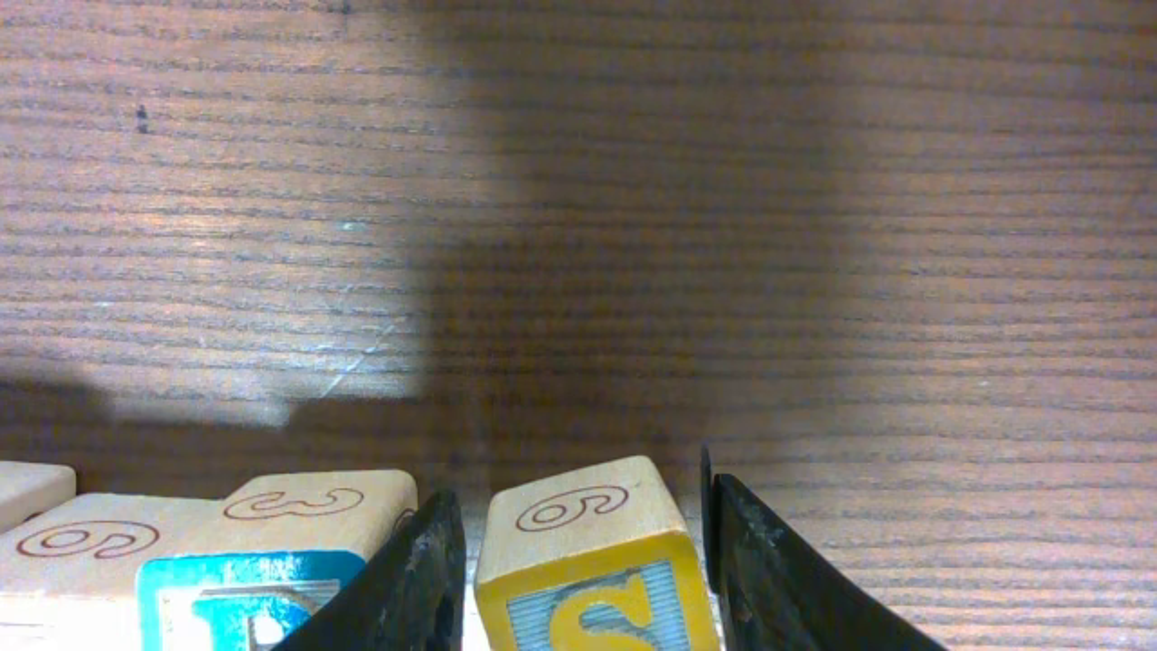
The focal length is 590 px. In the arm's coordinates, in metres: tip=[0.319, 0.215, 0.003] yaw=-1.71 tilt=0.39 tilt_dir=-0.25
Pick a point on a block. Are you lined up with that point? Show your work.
Block: pixel (588, 577)
Going straight down, the gripper lands at: (571, 538)
Error right in the picture ≈ 0.002 m
Error up in the picture ≈ 0.002 m
Picture right, in the arm's axes = (cos(yaw), sin(yaw)) = (cos(-1.71), sin(-1.71)) = (-0.139, -0.990)
Picture up, in the arm's axes = (-sin(yaw), cos(yaw)) = (0.990, -0.139)
Move = error right × picture right + error up × picture up = 0.002 × (-0.139, -0.990) + 0.002 × (0.990, -0.139) = (0.002, -0.002) m
Target = tip + move = (0.319, 0.215) + (0.002, -0.002) = (0.321, 0.213) m
Length of the move = √(0.002² + (-0.002)²) = 0.003 m
Lined up (within 0.02 m)? 0.003 < 0.02, so yes
